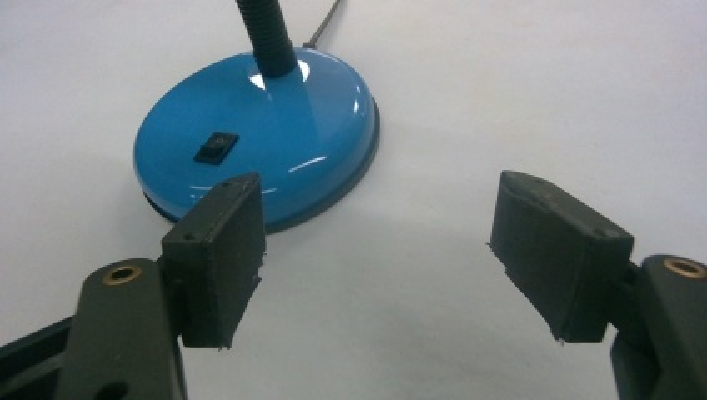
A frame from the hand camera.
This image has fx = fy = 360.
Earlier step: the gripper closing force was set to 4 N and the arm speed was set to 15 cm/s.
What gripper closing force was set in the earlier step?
The gripper closing force was set to 4 N.
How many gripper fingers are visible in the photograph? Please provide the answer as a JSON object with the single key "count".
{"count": 2}
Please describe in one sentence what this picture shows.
The picture shows two dark gripper fingers held open above a pale surface, with a glossy blue round base bearing a black switch and a dark flexible neck beyond them.
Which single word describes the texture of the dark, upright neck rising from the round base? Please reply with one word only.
Ribbed
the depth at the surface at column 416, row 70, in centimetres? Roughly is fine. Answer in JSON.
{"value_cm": 25}
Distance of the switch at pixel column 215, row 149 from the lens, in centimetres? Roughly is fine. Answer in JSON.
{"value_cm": 18}
